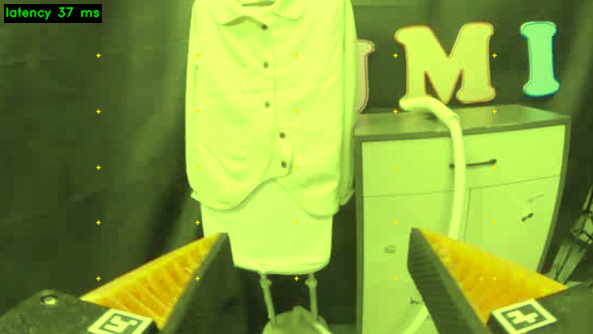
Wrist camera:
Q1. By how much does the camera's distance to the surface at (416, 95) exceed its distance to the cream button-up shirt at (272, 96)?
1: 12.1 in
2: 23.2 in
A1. 1

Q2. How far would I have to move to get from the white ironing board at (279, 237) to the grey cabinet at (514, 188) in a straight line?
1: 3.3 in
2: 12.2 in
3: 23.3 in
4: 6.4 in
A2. 3

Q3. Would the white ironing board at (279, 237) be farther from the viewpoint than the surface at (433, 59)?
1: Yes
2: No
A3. 2

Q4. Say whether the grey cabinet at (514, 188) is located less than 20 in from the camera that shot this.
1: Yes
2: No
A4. 2

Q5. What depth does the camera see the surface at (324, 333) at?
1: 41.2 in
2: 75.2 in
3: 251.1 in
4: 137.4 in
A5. 1

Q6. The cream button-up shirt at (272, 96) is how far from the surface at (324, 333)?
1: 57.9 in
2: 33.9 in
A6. 2

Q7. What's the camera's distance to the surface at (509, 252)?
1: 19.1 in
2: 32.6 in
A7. 2

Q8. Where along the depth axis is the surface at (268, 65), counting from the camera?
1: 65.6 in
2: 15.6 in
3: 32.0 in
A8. 3

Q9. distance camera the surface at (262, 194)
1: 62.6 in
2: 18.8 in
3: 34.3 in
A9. 3

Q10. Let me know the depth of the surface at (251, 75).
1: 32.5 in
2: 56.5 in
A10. 1

